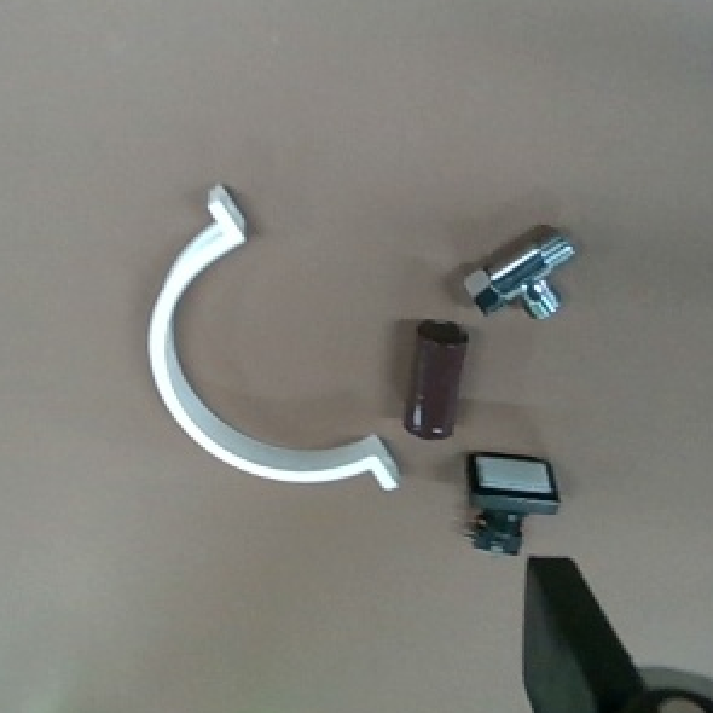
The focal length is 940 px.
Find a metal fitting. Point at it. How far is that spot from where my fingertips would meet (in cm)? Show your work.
Where the fingertips would meet: at (248, 608), depth ≈ 16.4 cm
Metal fitting: at (518, 274), depth ≈ 49.4 cm
Ahead = object depth − fingertip depth = 49.4 − 16.4 = 33.0 cm
Right of the fingertips ≈ 12.2 cm
Down from the fingertips ≈ -5.2 cm
Total distance = √(ahead² + right² + down²) = √(33.0² + 12.2² + (-5.2)²) = 35.6 cm
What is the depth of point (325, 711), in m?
0.632
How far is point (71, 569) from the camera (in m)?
0.600
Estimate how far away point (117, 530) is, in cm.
58.7
